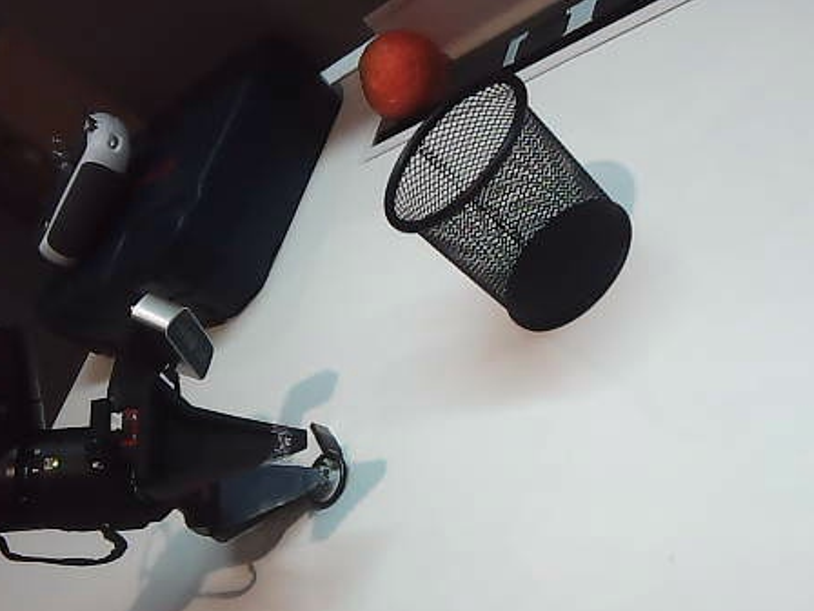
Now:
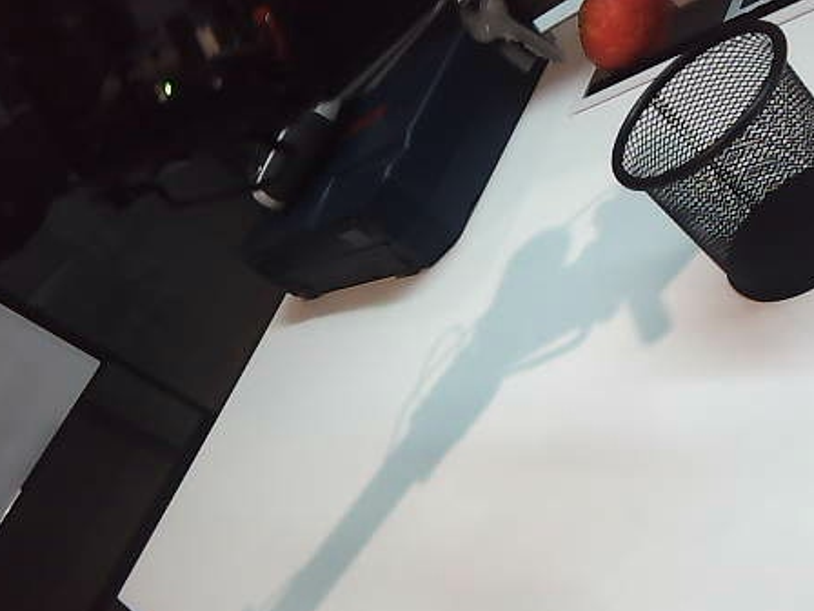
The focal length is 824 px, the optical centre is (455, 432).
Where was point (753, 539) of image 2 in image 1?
[545, 554]
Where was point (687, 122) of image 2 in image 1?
[452, 167]
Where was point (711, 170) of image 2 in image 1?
[474, 210]
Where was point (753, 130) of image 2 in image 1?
[508, 170]
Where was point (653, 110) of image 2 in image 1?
[420, 156]
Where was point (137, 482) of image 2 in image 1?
out of view
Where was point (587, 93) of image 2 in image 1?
[375, 142]
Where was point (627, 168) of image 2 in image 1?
[400, 212]
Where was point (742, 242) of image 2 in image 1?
[518, 277]
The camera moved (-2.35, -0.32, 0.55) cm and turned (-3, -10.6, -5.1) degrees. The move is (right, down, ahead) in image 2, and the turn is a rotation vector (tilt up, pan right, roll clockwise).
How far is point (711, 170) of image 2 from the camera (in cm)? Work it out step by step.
Same point in image 1: (474, 210)
Lens distortion: small
Corrected for the turn = (474, 210) rotated by (3, 10.6, 5.1) degrees = (653, 167)
Parallax in x = 653 - 711 = -58 px
Pixels from centre = 653 - 455 = 198 px
Depth = (focal length * move right - pixels from centre * move ahead) / parallax = (824 * (-2.35) - 198 * 0.55) / (-58) = (-1936.4 - 108.9) / (-58) = -2045.3 / (-58) = 35.3 cm
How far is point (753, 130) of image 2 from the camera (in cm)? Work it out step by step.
Same point in image 1: (508, 170)
Lens distortion: small
Corrected for the turn = (508, 170) rotated by (3, 10.6, 5.1) degrees = (694, 125)
Parallax in x = 694 - 753 = -59 px
Pixels from centre = 694 - 455 = 239 px
Depth = (focal length * move right - pixels from centre * move ahead) / parallax = (824 * (-2.35) - 239 * 0.55) / (-59) = (-1936.4 - 131.45) / (-59) = -2067.85 / (-59) = 35.0 cm
